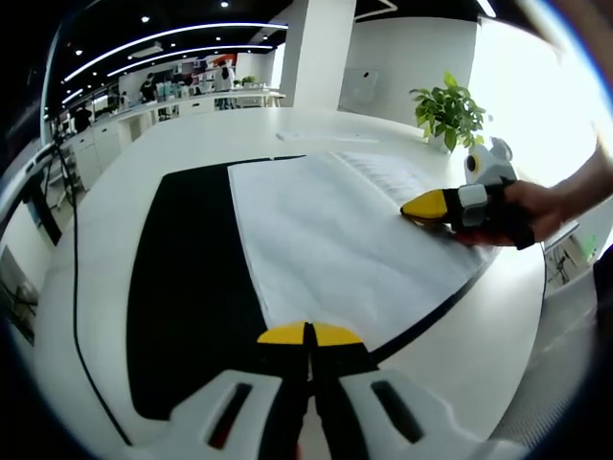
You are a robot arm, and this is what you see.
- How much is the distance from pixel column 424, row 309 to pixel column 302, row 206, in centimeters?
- Pixel column 424, row 309 and pixel column 302, row 206 are 15.9 centimeters apart.
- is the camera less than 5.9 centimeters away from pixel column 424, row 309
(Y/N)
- N
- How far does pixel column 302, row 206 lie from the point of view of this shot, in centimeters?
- Pixel column 302, row 206 lies at roughly 21.9 centimeters from the camera.
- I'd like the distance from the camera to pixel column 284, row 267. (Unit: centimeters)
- Pixel column 284, row 267 has a depth from the camera of 15.5 centimeters.
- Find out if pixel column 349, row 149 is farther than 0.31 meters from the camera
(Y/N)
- Y
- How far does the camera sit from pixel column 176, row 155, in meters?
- Looking through the camera, pixel column 176, row 155 is about 0.320 meters away.
